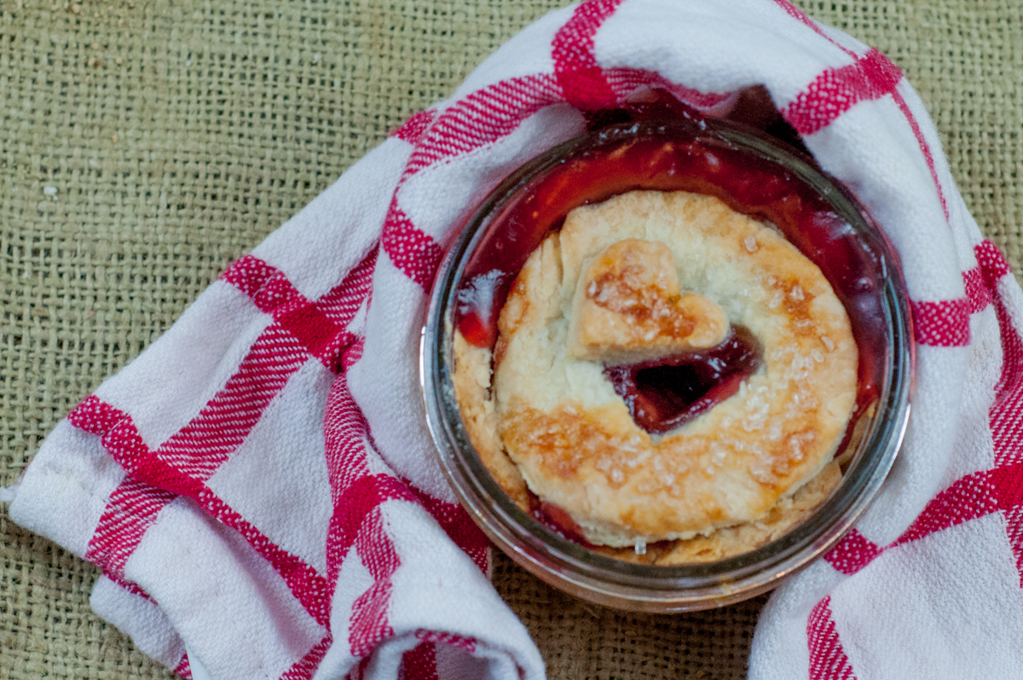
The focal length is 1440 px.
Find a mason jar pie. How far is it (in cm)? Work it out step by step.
Pixel: (668, 363)
Endpoints: (500, 543), (835, 183)
Span in the image = sqrt((835 - 500)^2 + (543 - 183)^2) = 492 px
Actual span ≈ 8.6 cm
Depth = focal length * actual span / span in the image = 1440 * 8.6 / 492 = 25.2 cm
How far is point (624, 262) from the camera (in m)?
0.248
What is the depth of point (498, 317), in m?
0.259
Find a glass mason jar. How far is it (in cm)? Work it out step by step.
Pixel: (822, 245)
Endpoints: (617, 605), (727, 126)
Span in the image = sqrt((727 - 617)^2 + (605 - 126)^2) = 491 px
Actual span ≈ 8.8 cm
Depth = focal length * actual span / span in the image = 1440 * 8.8 / 491 = 25.8 cm
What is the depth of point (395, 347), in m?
0.269
